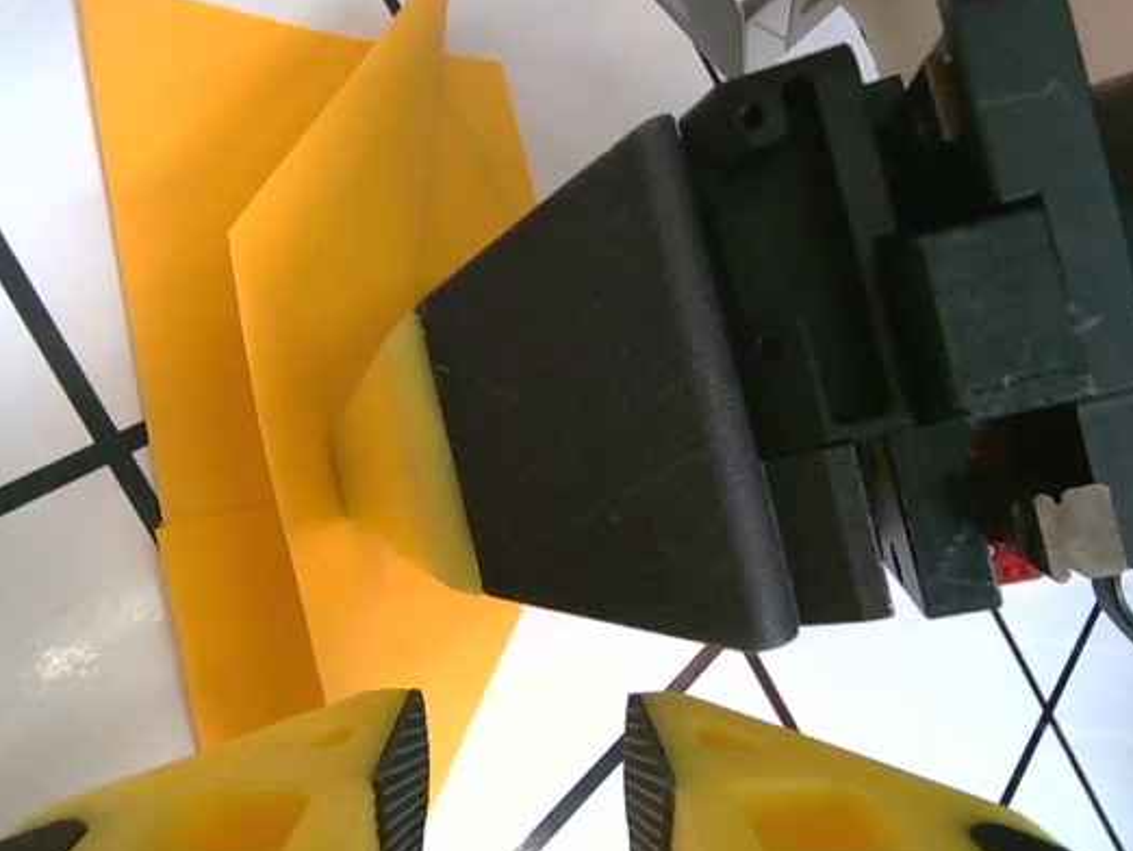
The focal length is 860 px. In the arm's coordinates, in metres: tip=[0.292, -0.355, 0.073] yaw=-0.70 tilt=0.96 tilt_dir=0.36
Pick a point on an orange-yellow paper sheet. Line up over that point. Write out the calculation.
Orange-yellow paper sheet: at (304, 179)
Where the gripper would land: (308, 726)
Error right in the picture: about -0.013 m
Error up in the picture: about 0.096 m
Picture right, in the arm's axes = (cos(yaw), sin(yaw)) = (cos(-0.70), sin(-0.70)) = (0.765, -0.644)
Picture up, in the arm's axes = (-sin(yaw), cos(yaw)) = (0.644, 0.765)
Move = error right * picture right + error up * picture up = -0.013 * (0.765, -0.644) + 0.096 * (0.644, 0.765) = (0.052, 0.082) m
New position = tip + move = (0.292, -0.355) + (0.052, 0.082) = (0.344, -0.273) m
Length of the move = sqrt(0.052^2 + 0.082^2) = 0.097 m
Lined up before moving (within 0.02 m)? 0.097 >= 0.02, so no
